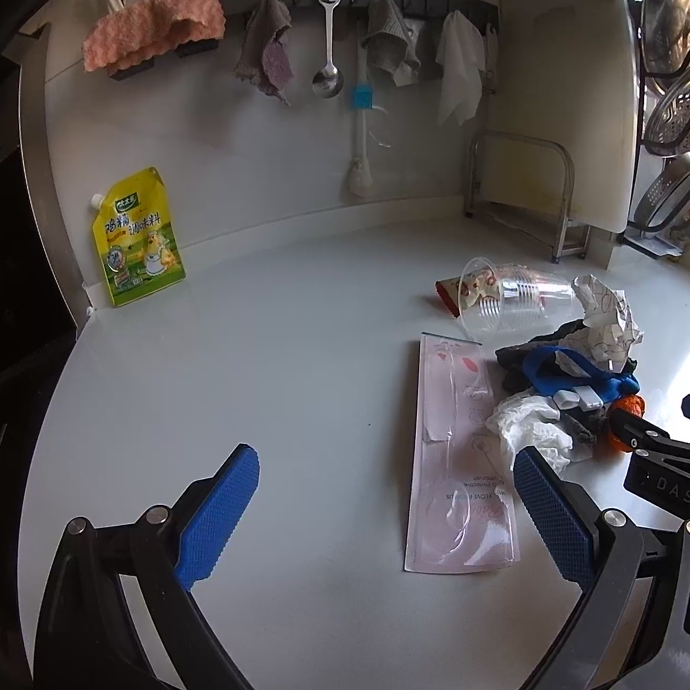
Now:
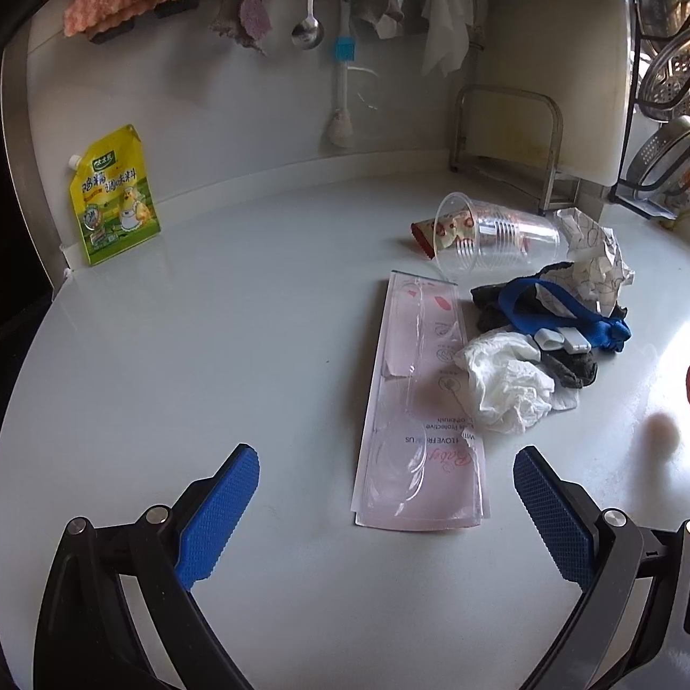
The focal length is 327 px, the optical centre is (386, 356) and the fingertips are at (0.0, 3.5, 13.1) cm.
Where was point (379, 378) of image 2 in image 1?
[421, 443]
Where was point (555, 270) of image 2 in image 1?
[572, 333]
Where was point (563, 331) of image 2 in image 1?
[579, 390]
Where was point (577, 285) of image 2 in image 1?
[591, 347]
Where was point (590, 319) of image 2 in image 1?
[602, 377]
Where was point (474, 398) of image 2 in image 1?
[505, 460]
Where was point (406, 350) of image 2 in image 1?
[443, 415]
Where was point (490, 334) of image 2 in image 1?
[517, 399]
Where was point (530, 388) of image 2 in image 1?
[552, 448]
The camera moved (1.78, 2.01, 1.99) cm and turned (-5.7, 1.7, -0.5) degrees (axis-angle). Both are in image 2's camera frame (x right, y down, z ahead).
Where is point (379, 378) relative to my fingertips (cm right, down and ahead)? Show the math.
In image 1: (421, 443)
Lens distortion: small
Corrected for the turn = (421, 443) rotated by (5.7, -1.7, 0.5) degrees = (410, 409)
Disparity in x = 410 - 379 = 31 px
Pixels from centre = 410 - 386 = 24 px
Depth = (focal length * move right - pixels from centre * move ahead) / disparity = (327 * 1.78 - 24 * 1.99) / 31 = (582.06 - 47.76) / 31 = 534.3 / 31 = 17.2 cm
Right of the camera = (x - centre x) * depth / focal length = (379 - 386) * 17.2 / 327 = -0.4 cm
Down from the camera = (y - centre y) * depth / focal length = (378 - 356) * 17.2 / 327 = 1.2 cm
From the fingertips = (right, down, depth) - fingertips = (-0.4, 1.2, 17.2) - (0.0, 3.5, 13.1) = (-0.4, -2.3, 4.1) cm
Between the fingers? no
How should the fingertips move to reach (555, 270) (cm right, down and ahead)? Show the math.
In image 1: (572, 333)
Lens distortion: too large to triangulate
Depth by eye: about 17.6 cm
Right of the camera: about 10.4 cm
Down from the camera: about -5.3 cm
From the fingertips = (right, down, depth) - fingertips = (10.4, -5.3, 17.6) - (0.0, 3.5, 13.1) = (10.4, -8.8, 4.5) cm
Between the fingers? no
